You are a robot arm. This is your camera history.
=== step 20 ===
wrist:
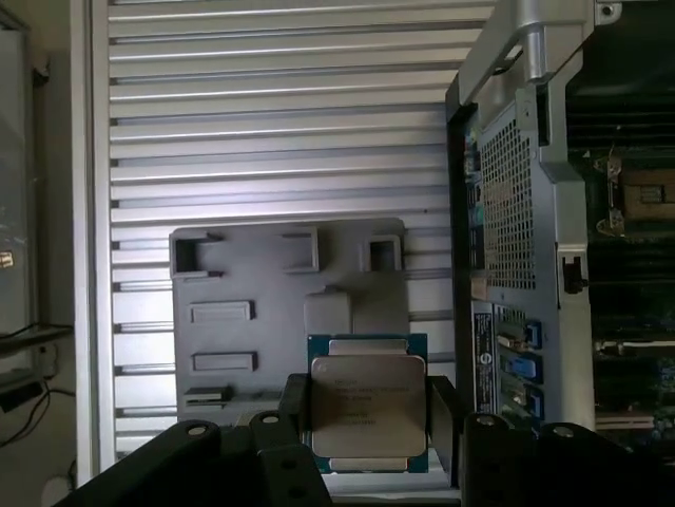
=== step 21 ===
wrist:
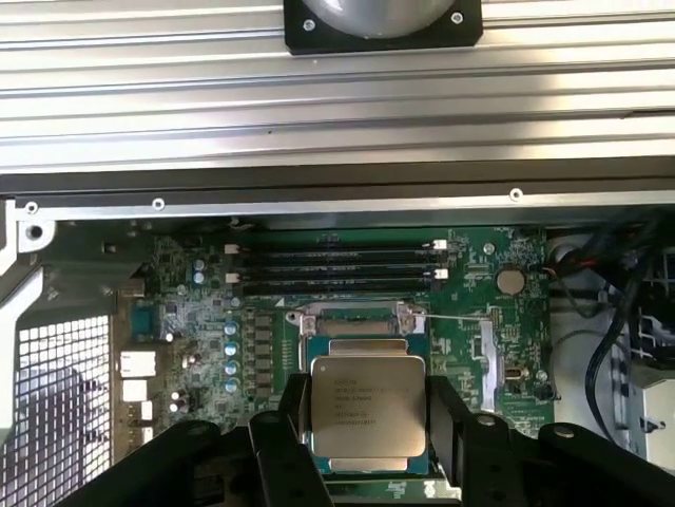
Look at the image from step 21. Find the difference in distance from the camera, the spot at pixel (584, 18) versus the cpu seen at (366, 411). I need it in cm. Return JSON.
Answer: {"answer_cm": 19.7}
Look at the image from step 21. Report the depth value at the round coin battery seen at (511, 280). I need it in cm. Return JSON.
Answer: {"answer_cm": 30.3}
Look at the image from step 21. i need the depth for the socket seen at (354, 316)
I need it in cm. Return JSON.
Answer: {"answer_cm": 30.5}
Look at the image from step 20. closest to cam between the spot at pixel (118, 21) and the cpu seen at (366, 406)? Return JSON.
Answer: {"answer": "cpu seen at (366, 406)"}
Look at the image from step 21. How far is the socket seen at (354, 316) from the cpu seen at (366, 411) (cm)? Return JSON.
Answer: {"answer_cm": 16.4}
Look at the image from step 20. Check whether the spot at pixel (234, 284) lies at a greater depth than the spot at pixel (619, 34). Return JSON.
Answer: {"answer": true}
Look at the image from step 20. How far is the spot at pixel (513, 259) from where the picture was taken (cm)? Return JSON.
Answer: {"answer_cm": 27.5}
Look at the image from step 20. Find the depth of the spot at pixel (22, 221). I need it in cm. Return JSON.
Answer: {"answer_cm": 111.3}
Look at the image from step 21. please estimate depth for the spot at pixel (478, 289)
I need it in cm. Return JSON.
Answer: {"answer_cm": 30.8}
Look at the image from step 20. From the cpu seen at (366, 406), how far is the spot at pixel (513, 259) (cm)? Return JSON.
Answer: {"answer_cm": 17.6}
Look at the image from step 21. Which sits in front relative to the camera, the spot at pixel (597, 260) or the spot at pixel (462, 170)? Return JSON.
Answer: {"answer": "spot at pixel (462, 170)"}
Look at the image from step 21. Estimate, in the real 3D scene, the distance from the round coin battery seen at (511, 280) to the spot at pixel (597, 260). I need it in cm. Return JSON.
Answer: {"answer_cm": 7.0}
